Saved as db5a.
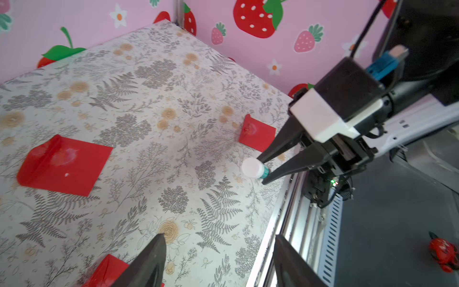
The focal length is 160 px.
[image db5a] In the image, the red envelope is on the left.
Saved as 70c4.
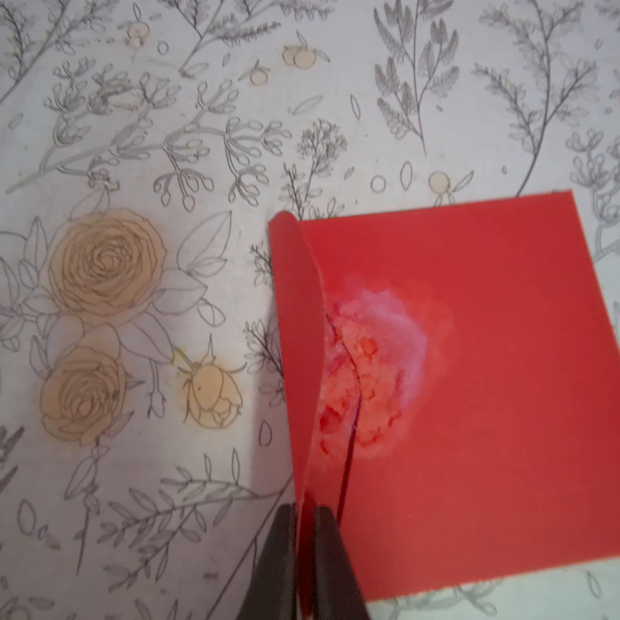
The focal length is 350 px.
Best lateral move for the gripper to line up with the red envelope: right.
